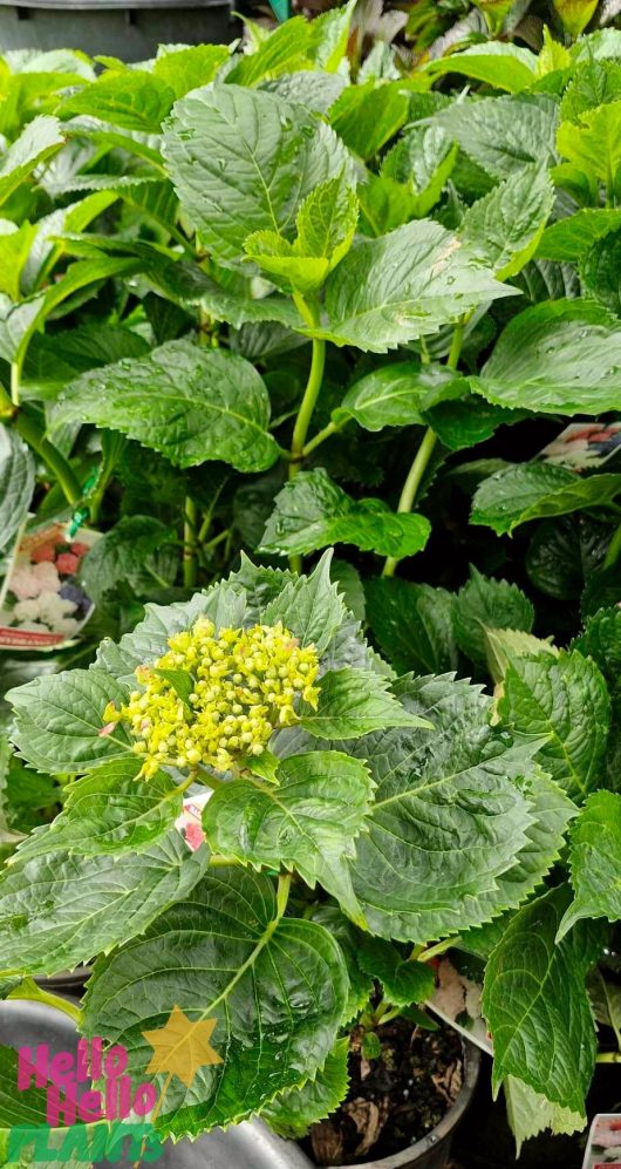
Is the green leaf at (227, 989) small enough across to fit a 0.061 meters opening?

nope

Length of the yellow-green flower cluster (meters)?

It comes to about 0.085 meters.

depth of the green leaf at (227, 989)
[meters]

The green leaf at (227, 989) sits about 0.579 meters away.

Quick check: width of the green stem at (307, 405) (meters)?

Around 0.009 meters across.

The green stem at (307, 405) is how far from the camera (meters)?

That's 0.796 meters.

